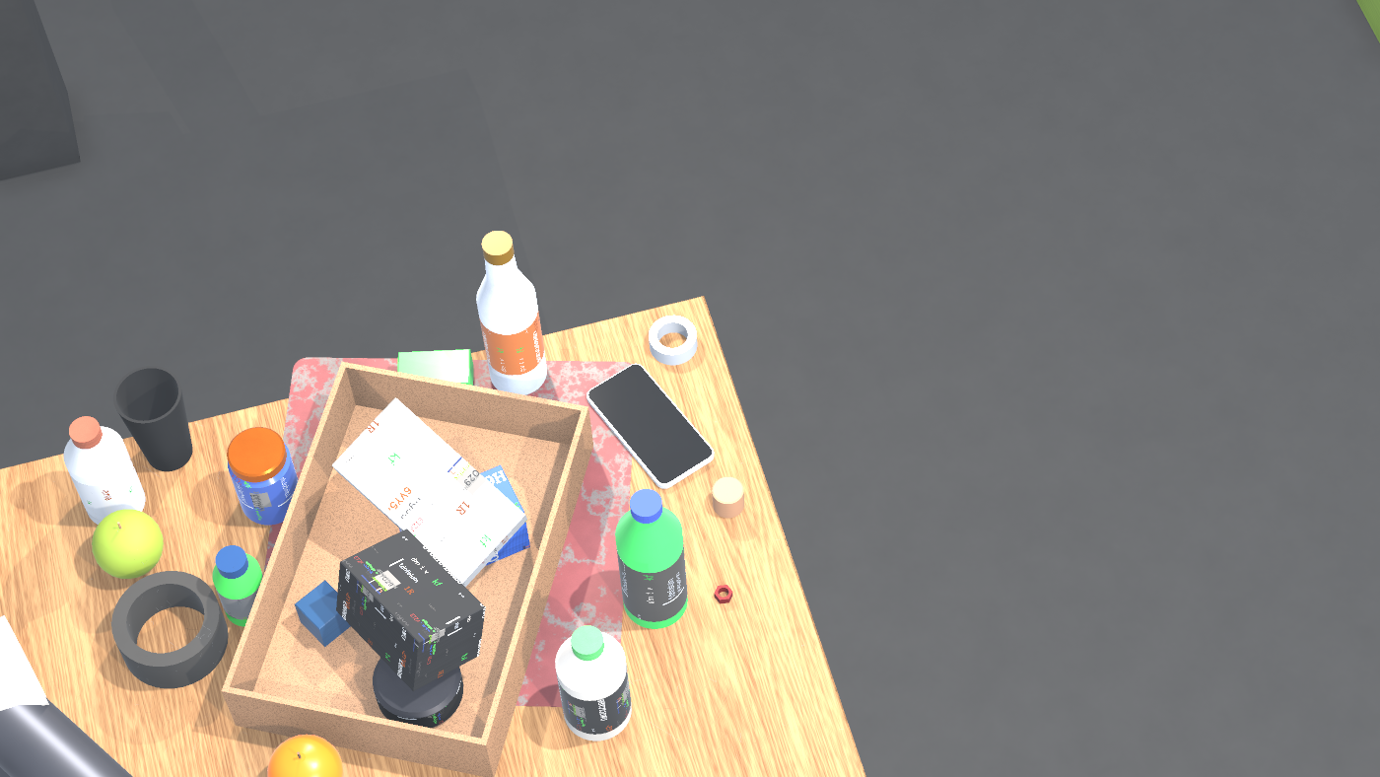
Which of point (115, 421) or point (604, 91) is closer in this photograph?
point (115, 421)

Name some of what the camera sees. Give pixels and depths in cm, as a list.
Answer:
- cylinder (727, 497): 266.1 cm

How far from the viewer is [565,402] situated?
105.35 inches

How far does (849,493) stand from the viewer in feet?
11.692

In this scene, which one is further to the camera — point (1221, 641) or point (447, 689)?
point (1221, 641)

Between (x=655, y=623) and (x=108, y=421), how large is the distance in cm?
132.0

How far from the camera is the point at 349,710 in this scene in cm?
258.0

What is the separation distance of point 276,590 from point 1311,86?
6.411 feet

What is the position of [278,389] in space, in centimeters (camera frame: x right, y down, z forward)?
(-56.9, 0.2, 368.6)

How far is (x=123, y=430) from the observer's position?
3.659 metres

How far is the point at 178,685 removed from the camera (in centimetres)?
260.0

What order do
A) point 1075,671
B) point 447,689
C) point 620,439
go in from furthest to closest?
point 1075,671 → point 620,439 → point 447,689

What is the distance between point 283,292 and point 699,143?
640 millimetres

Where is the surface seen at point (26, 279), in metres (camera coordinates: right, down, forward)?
(-0.947, -0.155, 3.803)

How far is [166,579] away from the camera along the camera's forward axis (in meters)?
2.615

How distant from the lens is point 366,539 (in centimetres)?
268.2

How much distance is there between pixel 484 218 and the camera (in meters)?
3.832

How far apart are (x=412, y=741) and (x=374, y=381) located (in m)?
0.404
